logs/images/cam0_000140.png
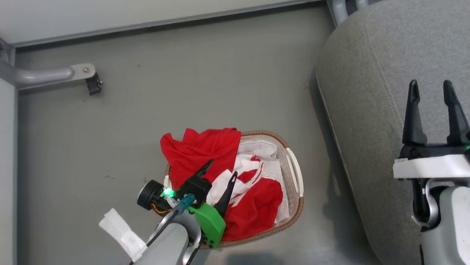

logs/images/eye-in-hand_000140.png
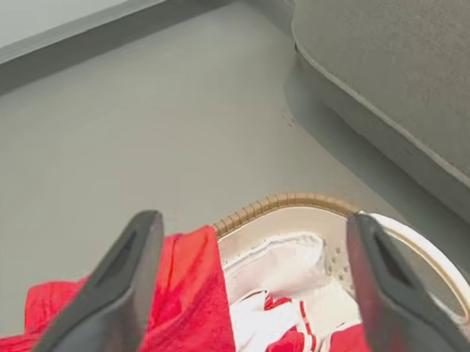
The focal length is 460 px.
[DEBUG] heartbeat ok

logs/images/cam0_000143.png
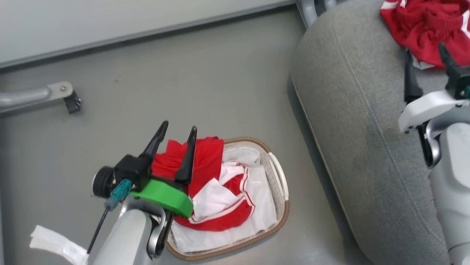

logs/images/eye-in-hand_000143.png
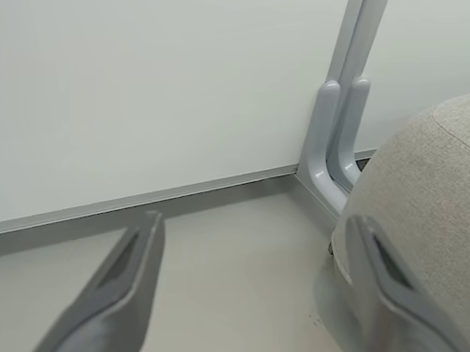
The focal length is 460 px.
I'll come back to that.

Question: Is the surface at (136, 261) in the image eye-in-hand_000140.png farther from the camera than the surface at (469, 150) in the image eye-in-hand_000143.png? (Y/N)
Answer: N.

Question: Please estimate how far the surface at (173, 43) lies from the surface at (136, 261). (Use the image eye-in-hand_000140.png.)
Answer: Around 0.69 m.

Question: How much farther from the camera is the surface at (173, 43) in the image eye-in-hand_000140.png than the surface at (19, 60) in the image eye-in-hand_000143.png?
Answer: 0.23 m.

